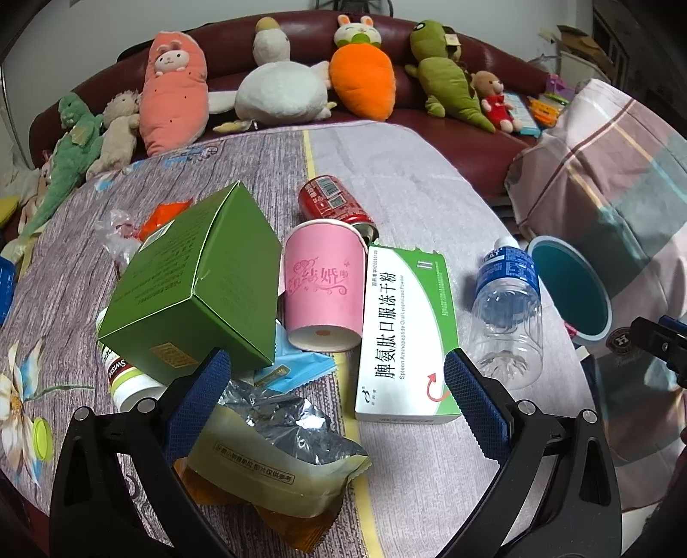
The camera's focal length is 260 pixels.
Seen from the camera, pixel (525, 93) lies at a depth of 93.8cm.
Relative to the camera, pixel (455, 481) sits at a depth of 13.5cm.
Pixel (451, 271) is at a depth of 25.9cm.
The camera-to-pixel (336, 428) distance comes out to 16.7cm.
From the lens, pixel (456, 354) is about 9.9cm away.
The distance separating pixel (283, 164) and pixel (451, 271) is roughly 30.8cm.
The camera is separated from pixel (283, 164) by 39.8cm.
